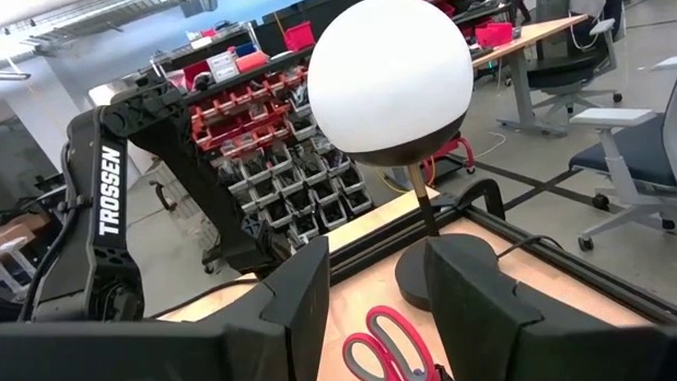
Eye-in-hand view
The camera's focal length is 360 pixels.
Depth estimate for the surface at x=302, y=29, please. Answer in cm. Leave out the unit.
206.9
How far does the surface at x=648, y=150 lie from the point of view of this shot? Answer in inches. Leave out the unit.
49.9
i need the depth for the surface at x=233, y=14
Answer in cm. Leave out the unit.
460.5
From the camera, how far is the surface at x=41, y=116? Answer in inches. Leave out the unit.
183.8
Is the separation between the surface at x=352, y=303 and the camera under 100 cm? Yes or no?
Yes
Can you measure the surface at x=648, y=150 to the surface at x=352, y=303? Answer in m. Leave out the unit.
1.350
